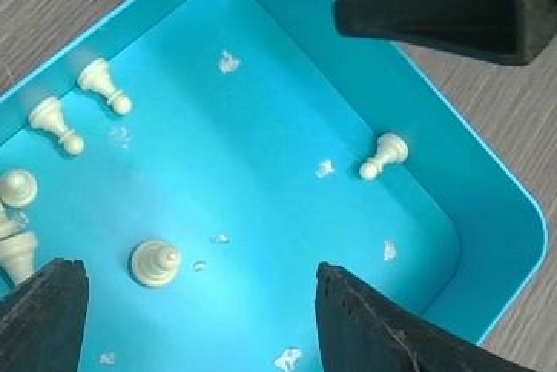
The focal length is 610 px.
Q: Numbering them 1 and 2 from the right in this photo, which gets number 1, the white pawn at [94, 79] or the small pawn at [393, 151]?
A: The small pawn.
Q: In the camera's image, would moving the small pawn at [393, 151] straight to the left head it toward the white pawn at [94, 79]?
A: Yes.
